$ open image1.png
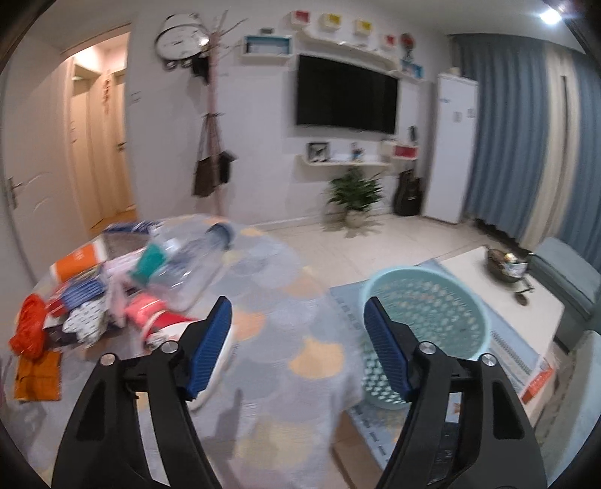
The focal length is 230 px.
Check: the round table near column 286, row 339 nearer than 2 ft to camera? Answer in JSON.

{"value": true}

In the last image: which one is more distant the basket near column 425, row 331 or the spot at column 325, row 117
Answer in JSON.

{"value": "spot at column 325, row 117"}

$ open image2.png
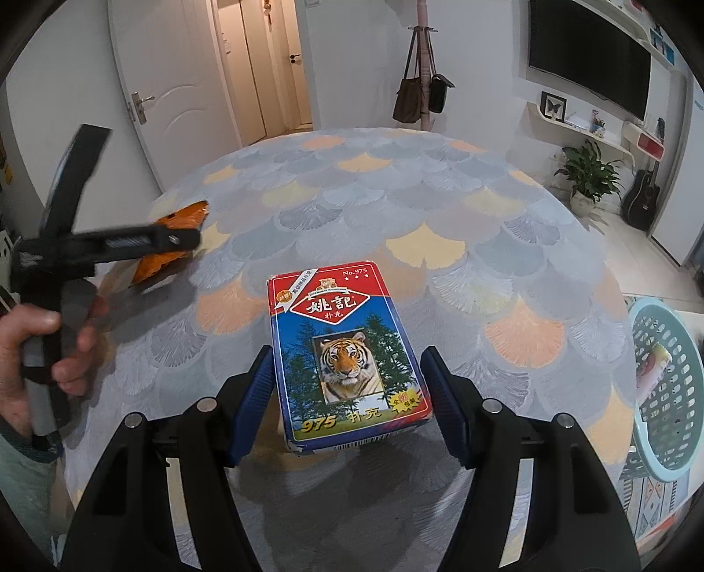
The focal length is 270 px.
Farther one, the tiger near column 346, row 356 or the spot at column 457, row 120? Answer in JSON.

{"value": "spot at column 457, row 120"}

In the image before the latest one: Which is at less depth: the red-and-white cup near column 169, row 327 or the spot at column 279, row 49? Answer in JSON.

{"value": "red-and-white cup near column 169, row 327"}

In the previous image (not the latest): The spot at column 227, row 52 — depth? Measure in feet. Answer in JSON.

{"value_ft": 4.0}

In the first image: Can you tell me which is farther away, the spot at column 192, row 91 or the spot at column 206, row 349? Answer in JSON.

{"value": "spot at column 192, row 91"}

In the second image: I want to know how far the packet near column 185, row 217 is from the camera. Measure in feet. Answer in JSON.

{"value_ft": 0.8}

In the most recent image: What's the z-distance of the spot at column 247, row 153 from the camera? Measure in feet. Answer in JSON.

{"value_ft": 1.1}

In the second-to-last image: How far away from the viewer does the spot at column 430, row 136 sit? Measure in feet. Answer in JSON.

{"value_ft": 7.3}

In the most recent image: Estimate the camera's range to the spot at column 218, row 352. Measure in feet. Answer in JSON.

{"value_ft": 0.5}

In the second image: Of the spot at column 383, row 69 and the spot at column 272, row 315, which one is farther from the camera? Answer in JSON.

{"value": "spot at column 383, row 69"}

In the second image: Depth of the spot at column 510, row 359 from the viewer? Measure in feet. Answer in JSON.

{"value_ft": 0.4}

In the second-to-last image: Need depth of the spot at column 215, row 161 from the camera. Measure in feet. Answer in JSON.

{"value_ft": 4.4}

